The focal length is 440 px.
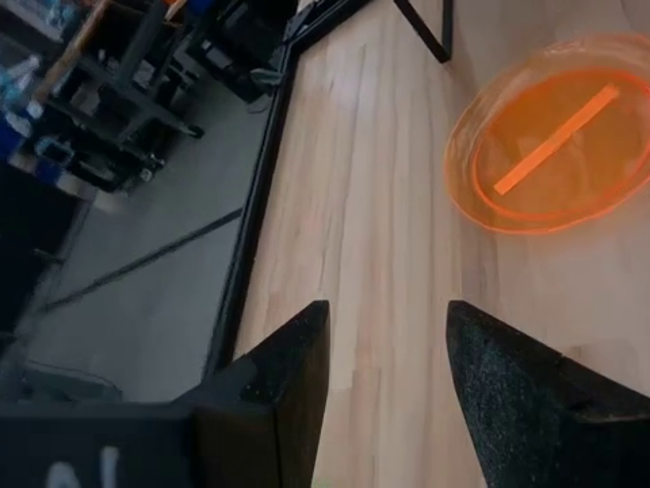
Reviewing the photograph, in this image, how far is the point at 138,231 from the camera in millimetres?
3790

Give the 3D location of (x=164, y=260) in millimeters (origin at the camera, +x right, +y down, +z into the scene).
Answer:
(-1103, 118, 3117)

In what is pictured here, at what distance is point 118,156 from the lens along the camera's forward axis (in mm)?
4257

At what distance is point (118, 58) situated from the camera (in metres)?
3.796

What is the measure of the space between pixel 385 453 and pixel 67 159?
15.002 feet

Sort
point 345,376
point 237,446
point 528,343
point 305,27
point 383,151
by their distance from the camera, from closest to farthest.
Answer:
point 237,446
point 528,343
point 345,376
point 383,151
point 305,27

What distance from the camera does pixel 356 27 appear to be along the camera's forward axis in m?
0.595

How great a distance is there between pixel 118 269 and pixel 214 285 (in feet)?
5.342

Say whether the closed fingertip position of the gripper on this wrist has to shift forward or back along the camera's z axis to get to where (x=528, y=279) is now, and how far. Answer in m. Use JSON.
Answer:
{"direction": "forward", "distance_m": 0.157}

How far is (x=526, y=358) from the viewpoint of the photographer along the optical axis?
0.071 meters

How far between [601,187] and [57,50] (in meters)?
4.342

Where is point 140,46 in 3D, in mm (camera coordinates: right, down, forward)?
(-1397, -1496, 3435)

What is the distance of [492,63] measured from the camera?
378mm

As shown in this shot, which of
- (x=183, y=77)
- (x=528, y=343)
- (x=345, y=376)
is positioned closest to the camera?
(x=528, y=343)

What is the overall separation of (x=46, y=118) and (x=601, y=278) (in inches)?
177.92

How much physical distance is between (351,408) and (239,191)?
2578 mm

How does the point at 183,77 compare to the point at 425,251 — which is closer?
the point at 425,251

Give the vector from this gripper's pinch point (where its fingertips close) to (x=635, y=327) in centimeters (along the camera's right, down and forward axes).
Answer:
(14.2, 2.3, 10.4)

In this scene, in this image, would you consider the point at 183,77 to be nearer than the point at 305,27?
No

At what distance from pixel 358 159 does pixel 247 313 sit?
0.643 ft

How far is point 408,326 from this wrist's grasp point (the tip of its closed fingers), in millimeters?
213

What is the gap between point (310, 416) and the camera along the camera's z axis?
0.080m

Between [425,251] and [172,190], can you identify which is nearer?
[425,251]

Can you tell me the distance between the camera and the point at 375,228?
1.259ft

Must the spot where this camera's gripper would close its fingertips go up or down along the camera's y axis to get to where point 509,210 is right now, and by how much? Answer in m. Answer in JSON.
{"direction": "up", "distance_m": 0.043}

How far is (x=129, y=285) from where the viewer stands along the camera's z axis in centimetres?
334.1

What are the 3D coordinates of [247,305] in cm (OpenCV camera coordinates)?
(-8.1, 6.5, 46.7)
